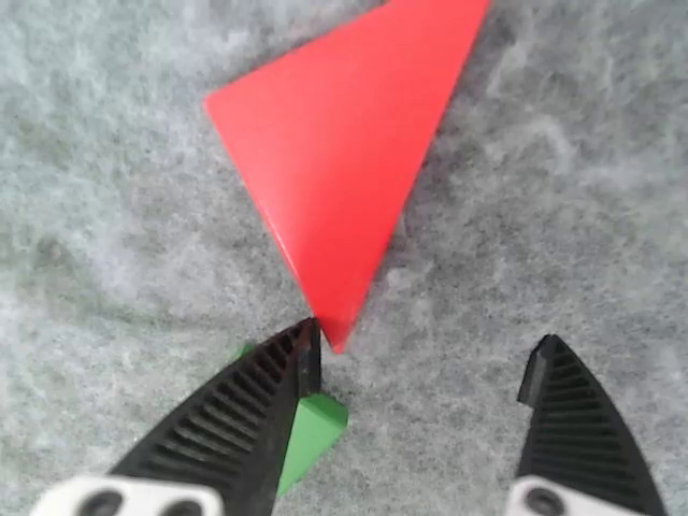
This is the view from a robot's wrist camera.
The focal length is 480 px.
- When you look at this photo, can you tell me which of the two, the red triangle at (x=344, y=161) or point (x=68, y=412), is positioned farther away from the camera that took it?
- Point (x=68, y=412)
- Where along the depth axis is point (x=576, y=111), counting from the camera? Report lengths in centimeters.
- 11.3 cm
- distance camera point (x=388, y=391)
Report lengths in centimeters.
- 14.0 cm
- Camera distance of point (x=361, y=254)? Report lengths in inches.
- 4.6 in
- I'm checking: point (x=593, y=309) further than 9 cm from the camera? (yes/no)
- Yes
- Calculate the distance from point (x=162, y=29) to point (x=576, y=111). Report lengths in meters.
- 0.096 m
